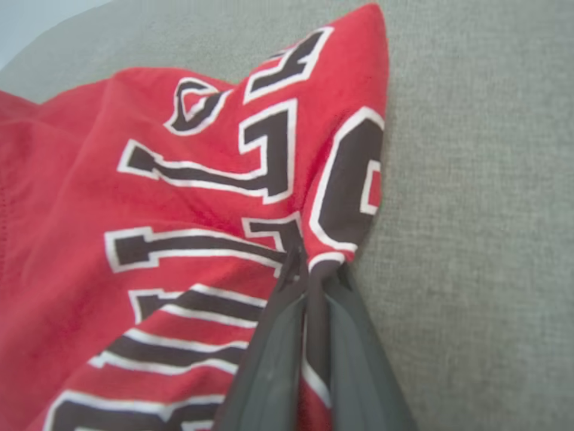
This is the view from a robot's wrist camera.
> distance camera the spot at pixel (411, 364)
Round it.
7 cm
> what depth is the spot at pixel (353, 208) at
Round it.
9 cm
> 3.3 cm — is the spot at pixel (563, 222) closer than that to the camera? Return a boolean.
false
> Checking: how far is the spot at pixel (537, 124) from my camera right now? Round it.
9 cm
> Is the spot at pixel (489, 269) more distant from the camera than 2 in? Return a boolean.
true
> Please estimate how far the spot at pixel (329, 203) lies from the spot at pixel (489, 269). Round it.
5 cm
